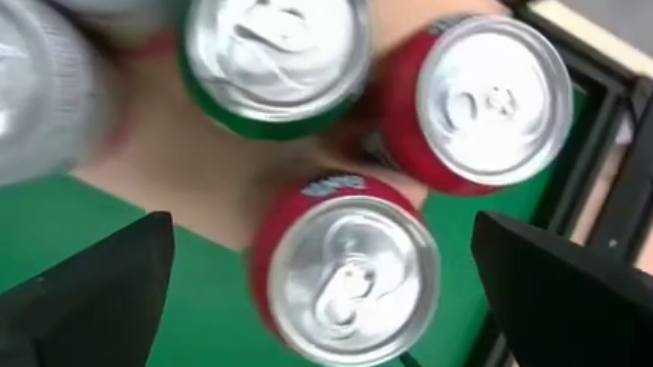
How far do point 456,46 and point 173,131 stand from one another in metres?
0.156

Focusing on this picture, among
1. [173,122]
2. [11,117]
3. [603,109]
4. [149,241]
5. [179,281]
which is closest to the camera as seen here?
[149,241]

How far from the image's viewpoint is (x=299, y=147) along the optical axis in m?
0.269

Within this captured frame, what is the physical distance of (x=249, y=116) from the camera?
0.467 ft

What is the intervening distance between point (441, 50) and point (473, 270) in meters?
0.230

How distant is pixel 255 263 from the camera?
0.544ft

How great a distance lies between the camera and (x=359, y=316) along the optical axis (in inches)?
6.19

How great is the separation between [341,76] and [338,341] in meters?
0.082

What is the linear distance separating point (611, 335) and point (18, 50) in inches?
5.80

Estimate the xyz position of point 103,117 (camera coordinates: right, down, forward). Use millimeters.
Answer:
(-86, -25, 182)

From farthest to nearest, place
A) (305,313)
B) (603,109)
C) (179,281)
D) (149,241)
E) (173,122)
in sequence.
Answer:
(603,109) > (179,281) > (173,122) > (305,313) > (149,241)

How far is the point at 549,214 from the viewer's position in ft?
1.141

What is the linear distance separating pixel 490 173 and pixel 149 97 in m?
0.173

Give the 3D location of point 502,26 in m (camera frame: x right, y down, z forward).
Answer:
(0.056, -0.051, 0.160)

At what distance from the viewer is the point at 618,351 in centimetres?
7.1

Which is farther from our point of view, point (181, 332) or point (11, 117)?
point (181, 332)

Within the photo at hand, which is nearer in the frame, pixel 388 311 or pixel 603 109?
pixel 388 311

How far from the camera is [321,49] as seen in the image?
143 mm

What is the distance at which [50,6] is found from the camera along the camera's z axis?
0.142 metres

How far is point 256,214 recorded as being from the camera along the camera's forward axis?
26.7 cm

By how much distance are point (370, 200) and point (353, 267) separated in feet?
0.070

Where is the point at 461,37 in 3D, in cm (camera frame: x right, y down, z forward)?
(4.2, -4.6, 15.6)
